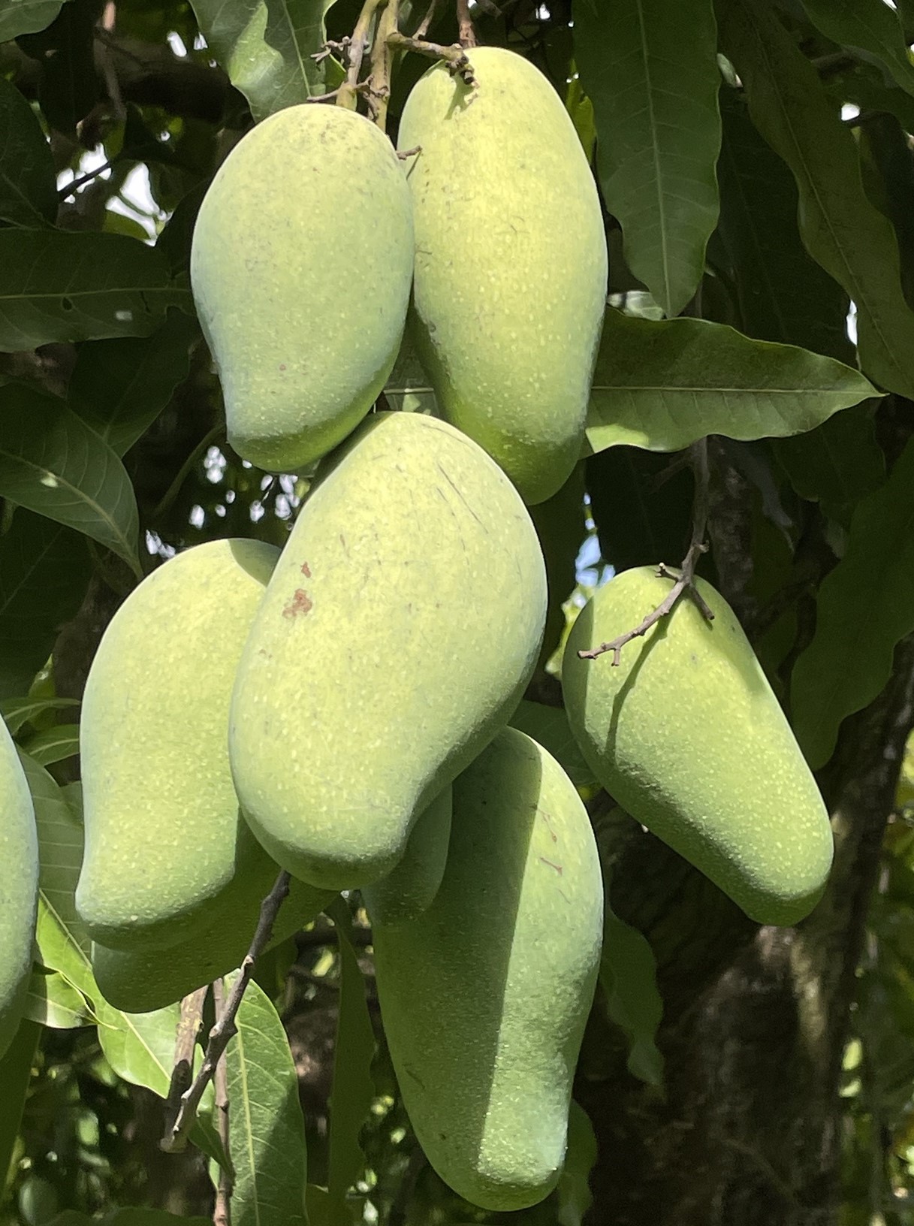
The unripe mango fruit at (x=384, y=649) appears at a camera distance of fifty-three centimetres.
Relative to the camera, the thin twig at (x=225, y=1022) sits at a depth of sixty-two centimetres.
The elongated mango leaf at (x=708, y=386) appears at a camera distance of seventy-three centimetres.
